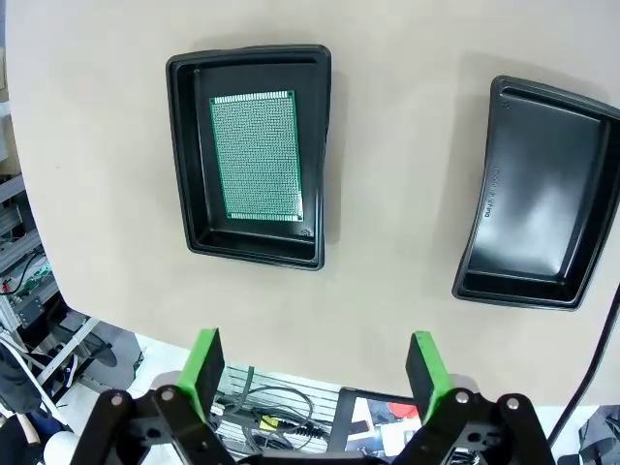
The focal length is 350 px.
What's the distance to the spot at [324, 327] from the camera position?
A. 0.384 m
B. 0.838 m
C. 1.829 m
D. 0.176 m
A.
Determine the distance from the spot at [169, 136] to the spot at [231, 100].
A. 0.167 m
B. 0.038 m
C. 0.080 m
C.
Find the distance between the spot at [169, 136] and the camera.
A. 0.199 m
B. 0.315 m
B.
closer one? the spot at [497, 172] / the spot at [273, 187]
A. the spot at [273, 187]
B. the spot at [497, 172]
B.
how far away is the spot at [419, 348] from the camera in this shot
A. 0.119 m
B. 0.056 m
C. 0.174 m
D. 0.082 m
A.
